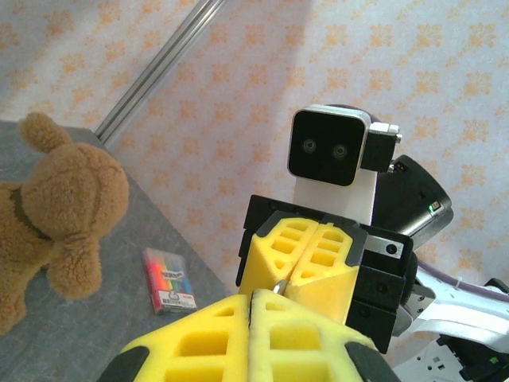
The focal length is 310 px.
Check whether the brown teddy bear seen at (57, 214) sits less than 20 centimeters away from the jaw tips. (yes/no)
no
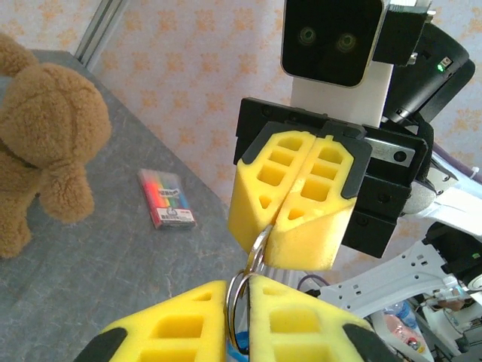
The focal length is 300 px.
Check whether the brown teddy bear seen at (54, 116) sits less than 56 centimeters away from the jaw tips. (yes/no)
yes
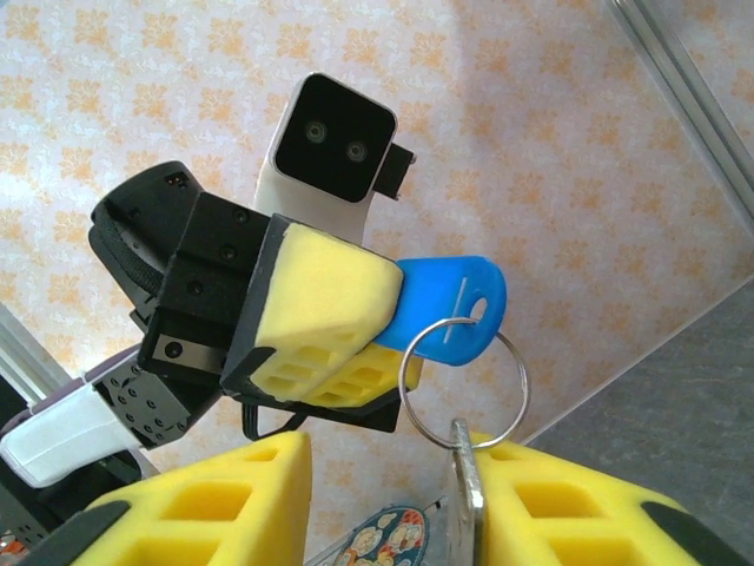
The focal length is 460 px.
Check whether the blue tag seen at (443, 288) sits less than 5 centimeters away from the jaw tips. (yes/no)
yes
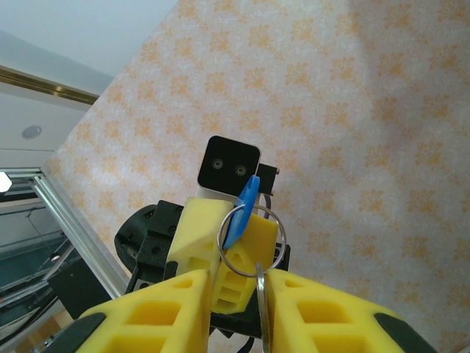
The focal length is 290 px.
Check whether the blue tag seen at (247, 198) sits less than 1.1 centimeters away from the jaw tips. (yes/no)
no
